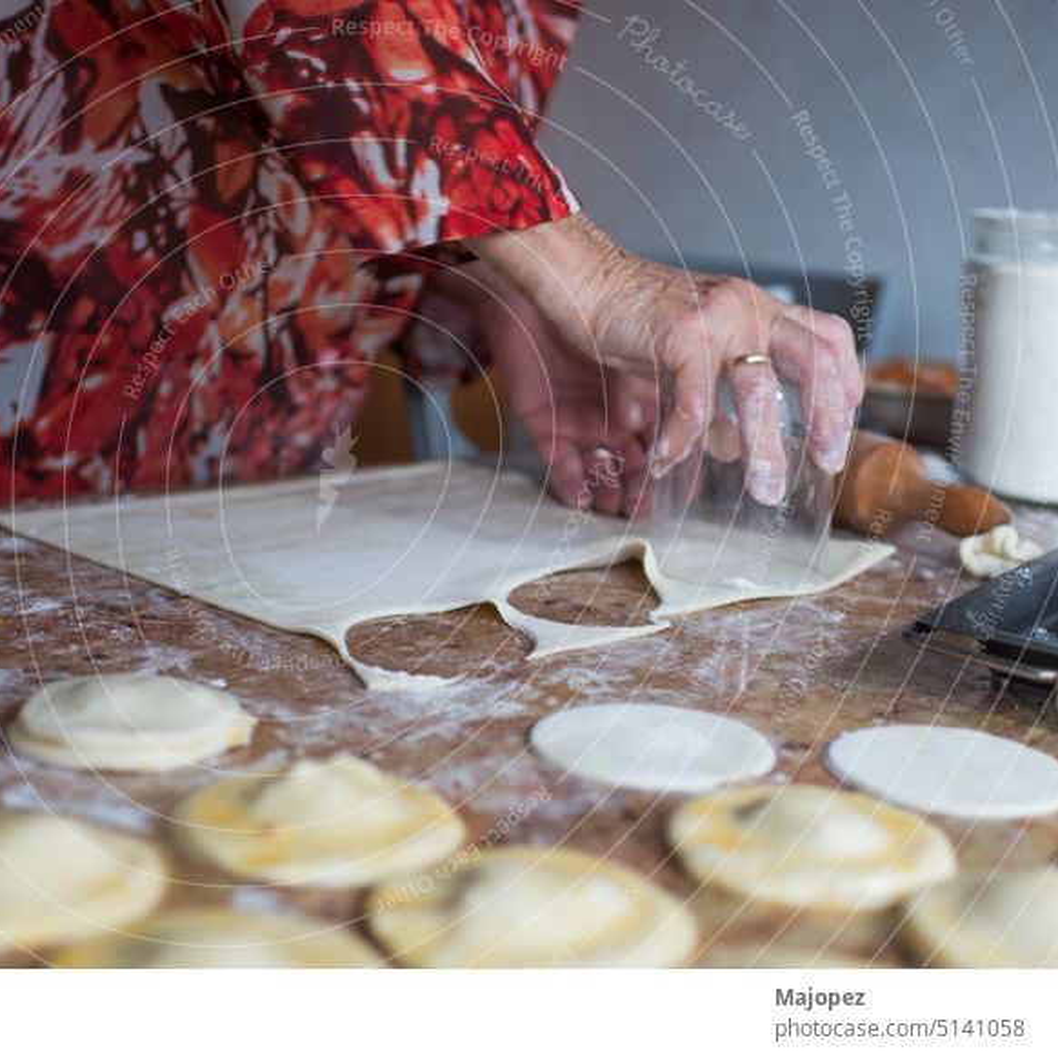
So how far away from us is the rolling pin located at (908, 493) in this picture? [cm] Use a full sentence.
From the lens, the rolling pin located at (908, 493) is about 114.0 cm away.

